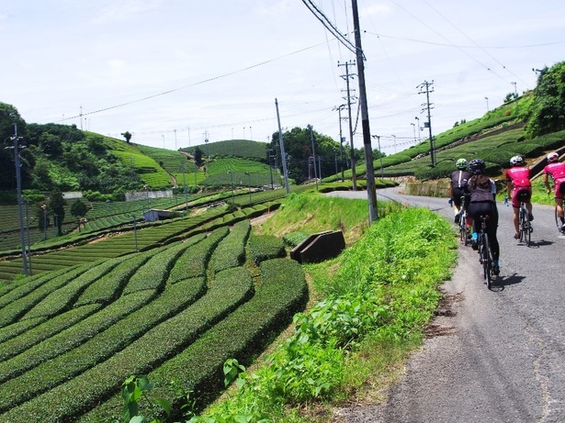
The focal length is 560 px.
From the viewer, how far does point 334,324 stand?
323 inches

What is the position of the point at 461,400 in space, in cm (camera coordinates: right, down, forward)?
(181, 191, 567)

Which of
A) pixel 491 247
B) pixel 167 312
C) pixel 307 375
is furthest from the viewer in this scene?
pixel 167 312

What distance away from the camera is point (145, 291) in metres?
23.1

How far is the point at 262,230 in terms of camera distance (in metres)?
44.1

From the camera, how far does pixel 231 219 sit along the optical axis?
2214 inches

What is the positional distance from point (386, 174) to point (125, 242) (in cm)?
3623

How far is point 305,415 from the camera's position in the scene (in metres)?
5.89

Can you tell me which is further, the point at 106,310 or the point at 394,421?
the point at 106,310

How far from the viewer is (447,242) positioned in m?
13.5

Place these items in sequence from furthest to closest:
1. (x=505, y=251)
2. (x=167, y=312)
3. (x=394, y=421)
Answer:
(x=167, y=312), (x=505, y=251), (x=394, y=421)

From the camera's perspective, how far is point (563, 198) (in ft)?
44.6

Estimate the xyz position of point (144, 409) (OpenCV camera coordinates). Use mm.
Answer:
(-2466, 3552, 10085)

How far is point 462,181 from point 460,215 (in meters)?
1.07

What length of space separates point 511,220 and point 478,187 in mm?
8284

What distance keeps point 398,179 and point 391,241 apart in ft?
199

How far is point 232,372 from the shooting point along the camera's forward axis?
6.11m

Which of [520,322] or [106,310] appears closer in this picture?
[520,322]

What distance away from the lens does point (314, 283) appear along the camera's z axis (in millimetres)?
19787

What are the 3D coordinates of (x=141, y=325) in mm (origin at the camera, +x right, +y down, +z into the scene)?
(-4265, 3458, 17101)

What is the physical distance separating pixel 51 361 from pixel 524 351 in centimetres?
1254

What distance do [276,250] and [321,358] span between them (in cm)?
2065

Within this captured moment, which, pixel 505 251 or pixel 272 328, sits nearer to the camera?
pixel 505 251
